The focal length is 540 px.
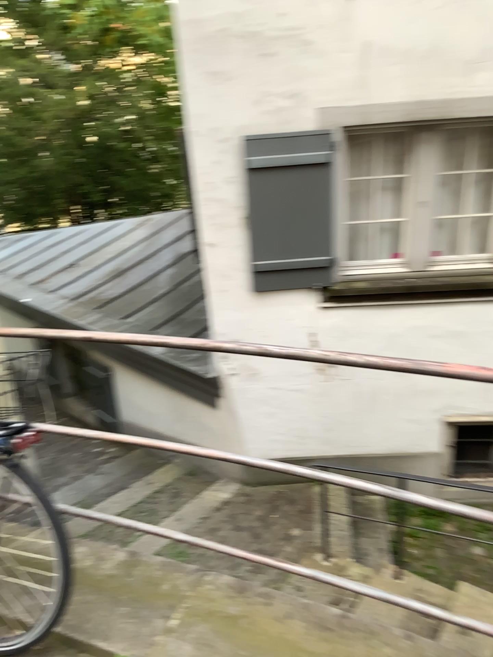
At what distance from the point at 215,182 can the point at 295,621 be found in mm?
3205

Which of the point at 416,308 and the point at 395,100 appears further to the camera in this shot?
the point at 416,308

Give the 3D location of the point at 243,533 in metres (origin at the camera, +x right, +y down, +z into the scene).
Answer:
(-0.03, 1.69, 4.44)

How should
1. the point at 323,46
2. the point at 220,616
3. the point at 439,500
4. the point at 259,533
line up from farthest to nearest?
the point at 259,533, the point at 323,46, the point at 220,616, the point at 439,500

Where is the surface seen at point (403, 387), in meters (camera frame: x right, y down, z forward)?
(1.32, 0.52, 4.62)

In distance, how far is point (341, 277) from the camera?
4.49 meters

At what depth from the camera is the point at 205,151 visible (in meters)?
4.05

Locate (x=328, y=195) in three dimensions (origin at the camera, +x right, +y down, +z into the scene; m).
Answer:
(0.62, -1.00, 4.14)

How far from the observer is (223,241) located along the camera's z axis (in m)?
4.30

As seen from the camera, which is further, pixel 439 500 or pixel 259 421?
pixel 259 421

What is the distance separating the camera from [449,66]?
384cm

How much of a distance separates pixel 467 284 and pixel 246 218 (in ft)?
6.24

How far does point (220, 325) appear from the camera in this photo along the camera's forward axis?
15.2ft

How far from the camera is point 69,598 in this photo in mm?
1821

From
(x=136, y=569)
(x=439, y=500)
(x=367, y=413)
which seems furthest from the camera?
(x=367, y=413)

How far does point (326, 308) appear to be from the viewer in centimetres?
454

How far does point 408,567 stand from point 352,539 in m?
0.68

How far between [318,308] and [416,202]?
1146 mm

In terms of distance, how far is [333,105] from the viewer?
3936mm

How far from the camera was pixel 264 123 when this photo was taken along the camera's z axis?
398cm

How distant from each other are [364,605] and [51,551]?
1.18 metres

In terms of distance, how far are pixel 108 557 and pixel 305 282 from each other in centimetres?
286

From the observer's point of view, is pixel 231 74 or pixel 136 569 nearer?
pixel 136 569
